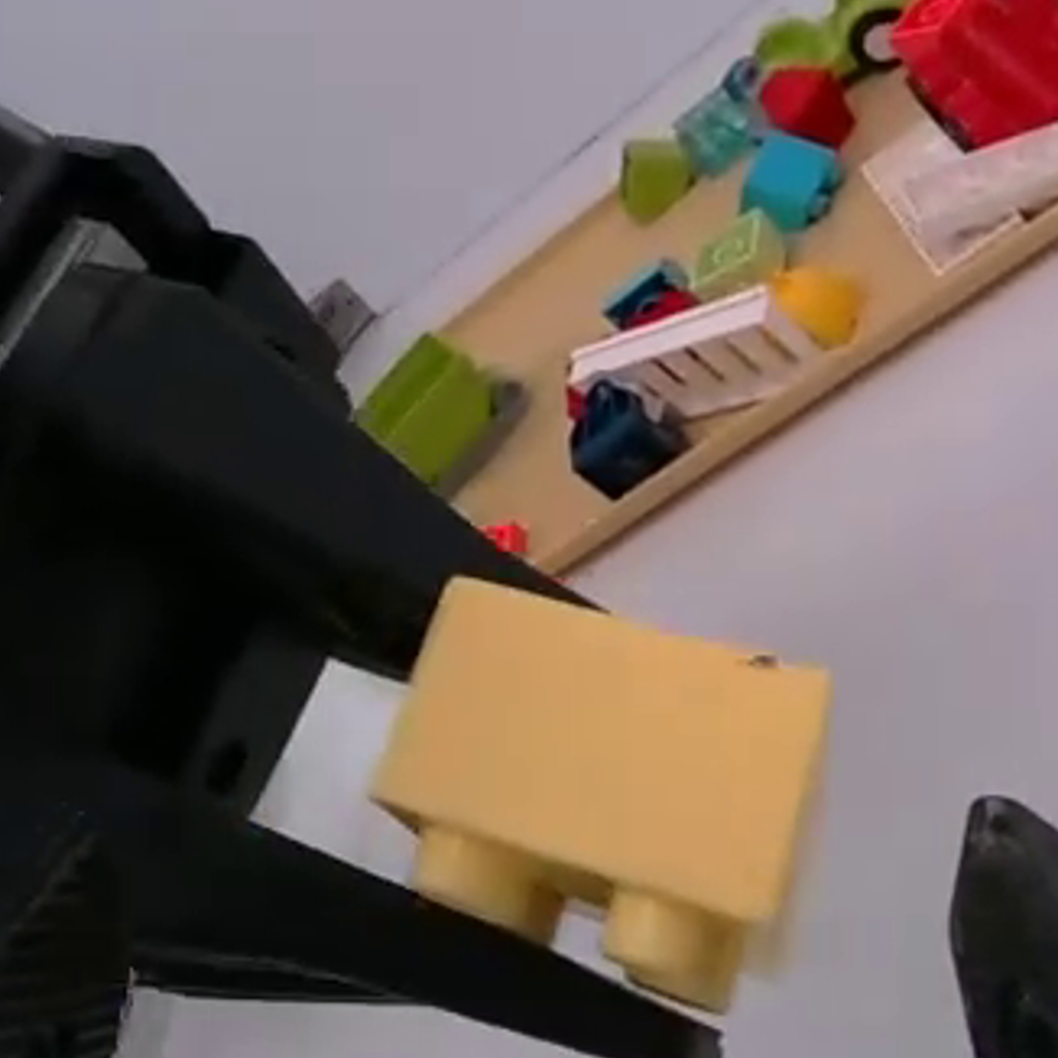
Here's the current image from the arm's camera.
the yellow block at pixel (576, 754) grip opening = 3.1 centimetres.
